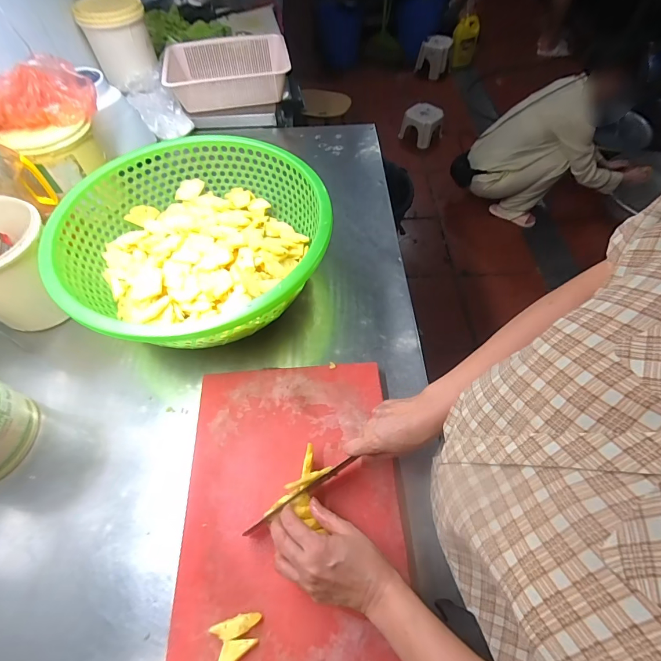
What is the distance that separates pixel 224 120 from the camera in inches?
40.29

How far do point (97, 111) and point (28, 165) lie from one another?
202 millimetres

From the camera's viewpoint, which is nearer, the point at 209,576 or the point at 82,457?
the point at 209,576

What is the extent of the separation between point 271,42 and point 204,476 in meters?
1.182

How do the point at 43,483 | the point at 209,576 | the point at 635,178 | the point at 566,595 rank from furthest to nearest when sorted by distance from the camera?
1. the point at 635,178
2. the point at 43,483
3. the point at 209,576
4. the point at 566,595

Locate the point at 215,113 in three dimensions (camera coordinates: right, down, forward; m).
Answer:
(-0.322, -0.607, 1.008)

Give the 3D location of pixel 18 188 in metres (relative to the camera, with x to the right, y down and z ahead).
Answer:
(-0.557, -0.254, 0.644)

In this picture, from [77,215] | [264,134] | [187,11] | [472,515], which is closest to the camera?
[472,515]

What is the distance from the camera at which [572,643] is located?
176 mm

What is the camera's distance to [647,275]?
0.222 metres

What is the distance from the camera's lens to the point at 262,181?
2.498 feet

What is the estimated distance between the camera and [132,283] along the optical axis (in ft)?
2.007

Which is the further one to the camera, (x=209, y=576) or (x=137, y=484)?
(x=137, y=484)

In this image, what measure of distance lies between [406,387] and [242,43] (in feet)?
3.666

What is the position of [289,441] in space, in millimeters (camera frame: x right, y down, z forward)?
(-62, 169, 548)

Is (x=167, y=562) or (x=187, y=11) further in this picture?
(x=187, y=11)

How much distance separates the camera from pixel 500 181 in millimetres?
1725

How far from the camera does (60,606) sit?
0.464m

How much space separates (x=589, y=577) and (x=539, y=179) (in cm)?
193.1

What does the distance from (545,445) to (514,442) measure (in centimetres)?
2.8

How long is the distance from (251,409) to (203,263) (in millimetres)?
257

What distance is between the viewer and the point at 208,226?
0.700 metres

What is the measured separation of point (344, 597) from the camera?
1.264 ft
